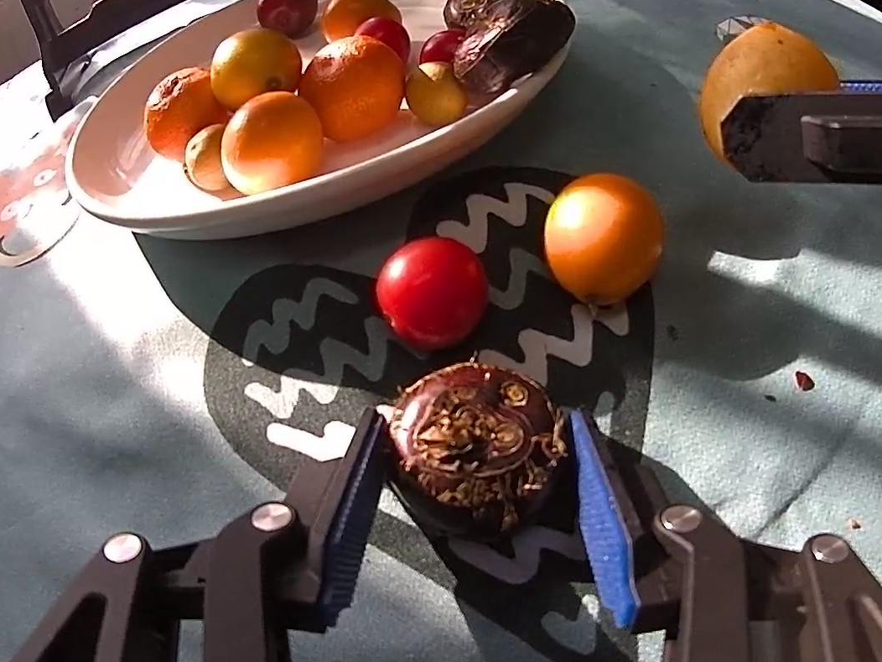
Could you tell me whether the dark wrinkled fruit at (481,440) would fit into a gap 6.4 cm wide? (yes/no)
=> Yes.
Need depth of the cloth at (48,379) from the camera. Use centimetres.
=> 14.4
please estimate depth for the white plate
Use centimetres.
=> 19.7
